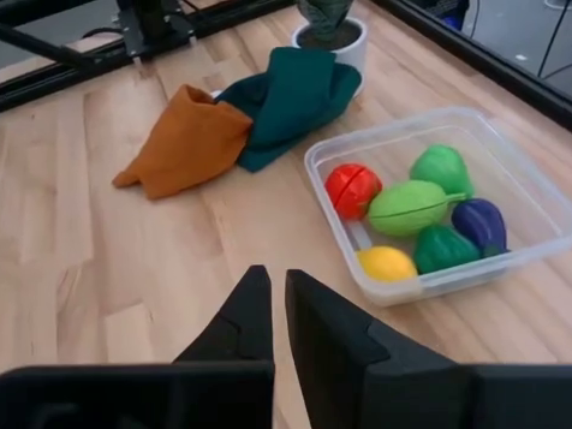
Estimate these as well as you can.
**Question:** Which side edge, right or left, would the produce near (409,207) leave the frame through if it took the shortest horizontal path out?
**Answer:** right

**Question:** Which side of the frame, right or left, is free of the produce?
**Answer:** left

